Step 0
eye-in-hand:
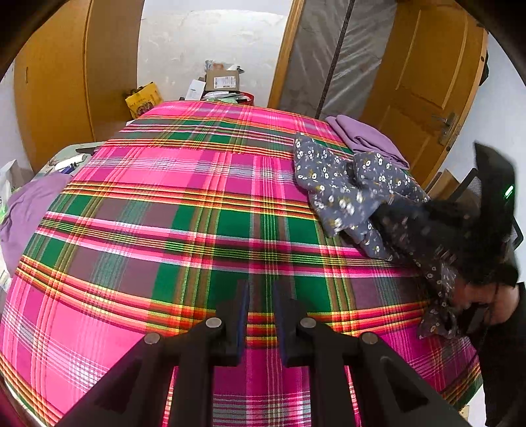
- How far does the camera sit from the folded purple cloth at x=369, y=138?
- It's about 44.2 cm away.
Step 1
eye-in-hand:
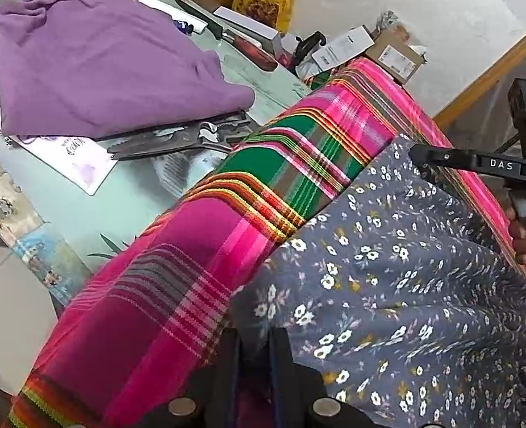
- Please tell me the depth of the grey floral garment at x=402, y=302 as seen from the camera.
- 20.1 cm, roughly.
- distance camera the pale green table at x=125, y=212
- Close to 27.6 cm.
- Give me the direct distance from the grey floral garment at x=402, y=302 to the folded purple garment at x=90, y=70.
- Approximately 33.8 cm.
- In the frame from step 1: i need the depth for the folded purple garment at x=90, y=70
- Maybe 29.3 cm.
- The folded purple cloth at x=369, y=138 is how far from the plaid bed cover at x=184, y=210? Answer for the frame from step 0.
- About 49.1 cm apart.
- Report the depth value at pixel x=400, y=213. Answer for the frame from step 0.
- Close to 17.2 cm.
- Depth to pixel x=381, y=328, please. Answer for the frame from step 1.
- Looks like 17.3 cm.
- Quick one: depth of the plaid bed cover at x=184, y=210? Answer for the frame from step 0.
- Estimated at 21.5 cm.
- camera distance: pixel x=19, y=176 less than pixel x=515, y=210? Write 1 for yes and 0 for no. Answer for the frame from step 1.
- 1
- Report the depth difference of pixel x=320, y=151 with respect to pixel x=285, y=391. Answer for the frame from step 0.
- Just about 16.0 cm.
